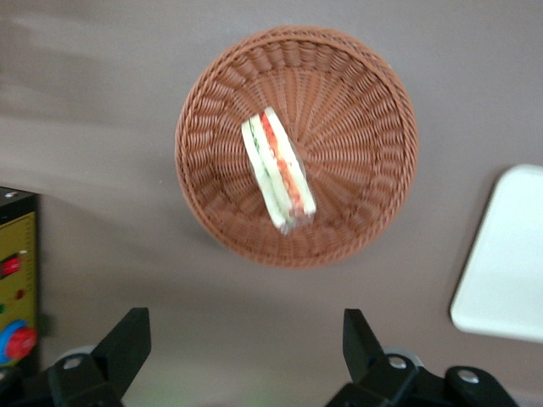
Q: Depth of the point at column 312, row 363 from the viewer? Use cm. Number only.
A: 55.4
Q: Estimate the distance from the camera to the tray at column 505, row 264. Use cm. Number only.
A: 49.9
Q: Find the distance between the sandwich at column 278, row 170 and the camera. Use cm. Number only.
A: 36.3
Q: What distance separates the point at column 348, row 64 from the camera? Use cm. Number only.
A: 38.4
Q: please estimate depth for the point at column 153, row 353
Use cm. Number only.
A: 54.8
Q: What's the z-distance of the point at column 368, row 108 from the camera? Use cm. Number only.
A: 42.2
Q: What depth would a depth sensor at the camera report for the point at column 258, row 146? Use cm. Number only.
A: 38.4
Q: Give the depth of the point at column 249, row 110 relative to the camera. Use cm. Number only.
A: 42.2
